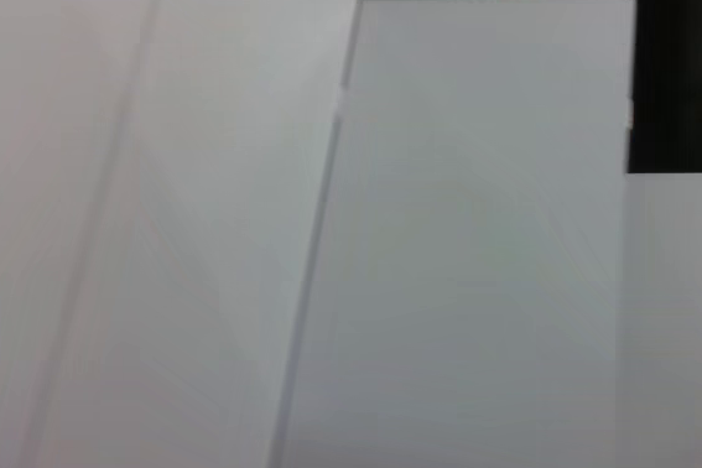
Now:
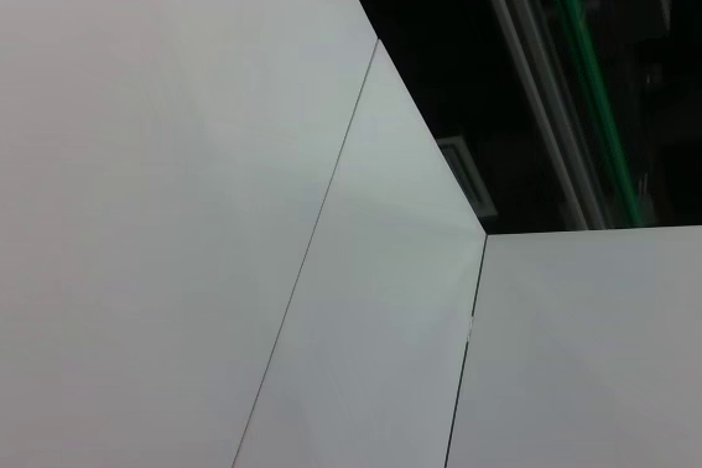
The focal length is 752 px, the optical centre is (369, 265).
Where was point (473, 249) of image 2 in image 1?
[345, 13]
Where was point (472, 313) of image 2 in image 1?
[343, 85]
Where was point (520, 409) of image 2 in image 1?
[386, 181]
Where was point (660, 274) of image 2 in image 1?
[530, 47]
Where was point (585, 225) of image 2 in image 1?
out of view
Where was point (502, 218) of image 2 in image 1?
out of view
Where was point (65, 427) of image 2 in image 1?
out of view
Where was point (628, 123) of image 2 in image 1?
out of view
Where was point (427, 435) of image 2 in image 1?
[295, 207]
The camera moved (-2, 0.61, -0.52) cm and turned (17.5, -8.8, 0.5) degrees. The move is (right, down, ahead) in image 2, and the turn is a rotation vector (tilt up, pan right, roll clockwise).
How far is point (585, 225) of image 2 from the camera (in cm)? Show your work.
Match in image 1: out of view, so can't triangulate
Depth ~ 291.2 cm
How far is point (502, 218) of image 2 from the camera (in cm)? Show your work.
Match in image 1: out of view, so can't triangulate
Depth ~ 327.6 cm
